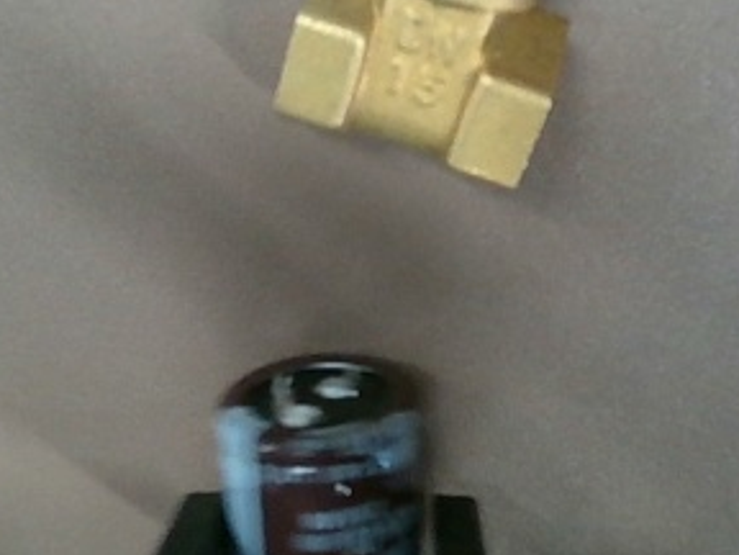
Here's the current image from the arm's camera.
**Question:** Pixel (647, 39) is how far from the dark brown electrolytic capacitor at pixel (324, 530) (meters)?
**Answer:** Somewhere around 0.084 m.

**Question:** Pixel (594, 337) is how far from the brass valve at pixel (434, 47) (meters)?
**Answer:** Somewhere around 0.059 m.

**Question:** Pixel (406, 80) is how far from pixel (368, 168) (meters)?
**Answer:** Somewhere around 0.029 m.

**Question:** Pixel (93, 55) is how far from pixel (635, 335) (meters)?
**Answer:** Somewhere around 0.095 m.

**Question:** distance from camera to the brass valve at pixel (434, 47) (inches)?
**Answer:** Somewhere near 4.8 in.

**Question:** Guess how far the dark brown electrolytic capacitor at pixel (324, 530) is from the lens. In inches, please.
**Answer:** It's 5.6 in away.

